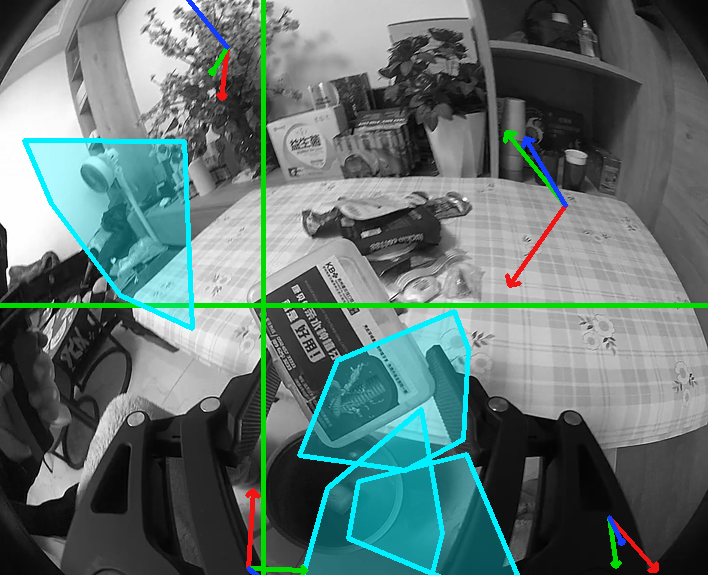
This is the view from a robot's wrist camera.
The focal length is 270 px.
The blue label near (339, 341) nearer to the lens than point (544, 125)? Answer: Yep
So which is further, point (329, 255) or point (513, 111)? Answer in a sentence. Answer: The farther one is point (513, 111).
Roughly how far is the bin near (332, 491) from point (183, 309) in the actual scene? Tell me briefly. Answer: Around 0.523 m.
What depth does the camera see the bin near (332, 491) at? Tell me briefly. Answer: Maybe 0.506 m.
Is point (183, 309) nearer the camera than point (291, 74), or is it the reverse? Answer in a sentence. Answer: It's point (183, 309).
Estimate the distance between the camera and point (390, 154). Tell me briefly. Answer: Around 0.662 m.
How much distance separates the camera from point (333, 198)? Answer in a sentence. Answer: Point (333, 198) sits about 0.652 m away.
